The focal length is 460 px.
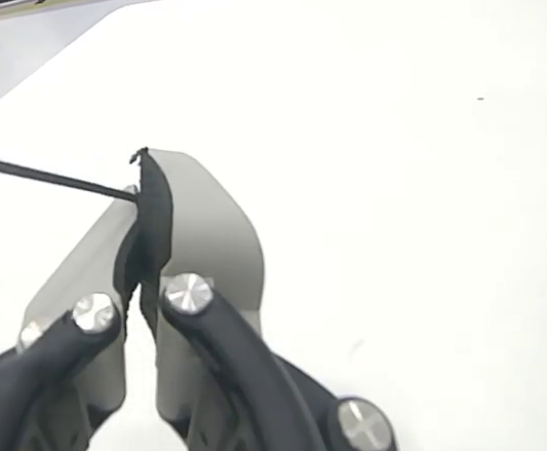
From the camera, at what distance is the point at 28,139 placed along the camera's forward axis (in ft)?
1.411

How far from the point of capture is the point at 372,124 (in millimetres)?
317

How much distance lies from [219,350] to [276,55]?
1.211 ft

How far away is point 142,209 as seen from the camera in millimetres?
105

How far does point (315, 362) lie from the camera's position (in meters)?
0.222

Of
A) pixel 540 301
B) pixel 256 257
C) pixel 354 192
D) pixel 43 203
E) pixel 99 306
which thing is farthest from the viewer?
pixel 43 203

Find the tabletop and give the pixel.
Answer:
(461,137)

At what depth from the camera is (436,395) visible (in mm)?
204

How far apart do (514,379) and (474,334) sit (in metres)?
0.020

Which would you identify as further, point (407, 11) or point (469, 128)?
point (407, 11)

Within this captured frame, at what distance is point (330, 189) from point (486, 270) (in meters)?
0.092

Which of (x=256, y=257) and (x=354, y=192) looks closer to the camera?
(x=256, y=257)

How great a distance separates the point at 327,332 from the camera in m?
0.230

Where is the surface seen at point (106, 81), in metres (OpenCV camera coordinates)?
(-0.186, -0.159, 0.465)

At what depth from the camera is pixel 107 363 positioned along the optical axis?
7.7 centimetres

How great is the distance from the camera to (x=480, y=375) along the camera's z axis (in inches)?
8.07

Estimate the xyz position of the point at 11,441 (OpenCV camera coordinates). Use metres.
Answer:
(-0.038, 0.031, 0.062)

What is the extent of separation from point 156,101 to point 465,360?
32.0cm
